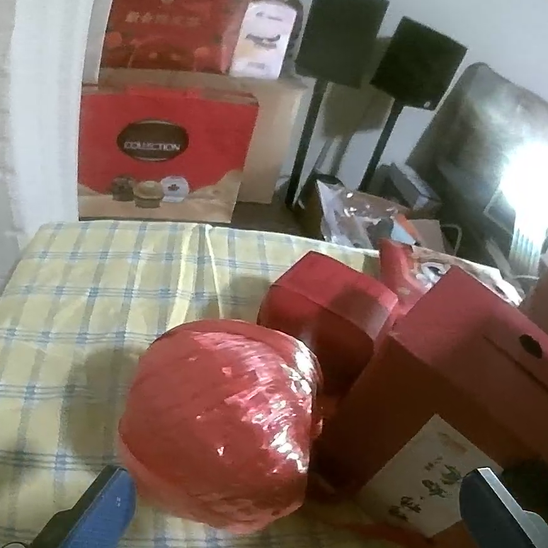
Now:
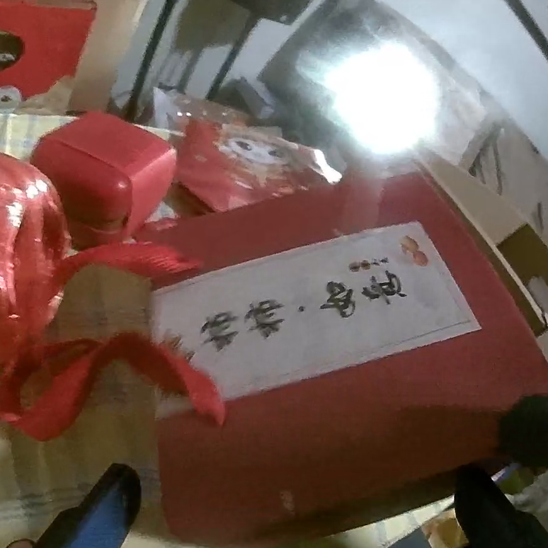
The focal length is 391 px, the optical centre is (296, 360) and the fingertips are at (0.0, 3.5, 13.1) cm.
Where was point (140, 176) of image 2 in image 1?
[377, 333]
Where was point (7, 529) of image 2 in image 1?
out of view
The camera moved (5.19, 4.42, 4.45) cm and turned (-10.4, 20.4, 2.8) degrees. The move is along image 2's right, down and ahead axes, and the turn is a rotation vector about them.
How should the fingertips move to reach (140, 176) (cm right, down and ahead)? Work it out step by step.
In image 1: (377, 333)
Lens distortion: too large to triangulate
Estimated depth ≈ 19.0 cm
Right of the camera ≈ -8.8 cm
Down from the camera ≈ -10.4 cm
Offset = (right, down, depth) − fingertips = (-8.8, -10.4, 19.0) − (0.0, 3.5, 13.1) = (-8.8, -13.9, 5.9) cm
Between the fingers? no
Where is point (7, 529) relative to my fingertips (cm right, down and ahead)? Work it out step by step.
In image 1: out of view, so can't triangulate
Estimated depth ≈ 11.9 cm
Right of the camera ≈ -12.1 cm
Down from the camera ≈ 7.1 cm
Offset = (right, down, depth) − fingertips = (-12.1, 7.1, 11.9) − (0.0, 3.5, 13.1) = (-12.1, 3.6, -1.2) cm
Between the fingers? no
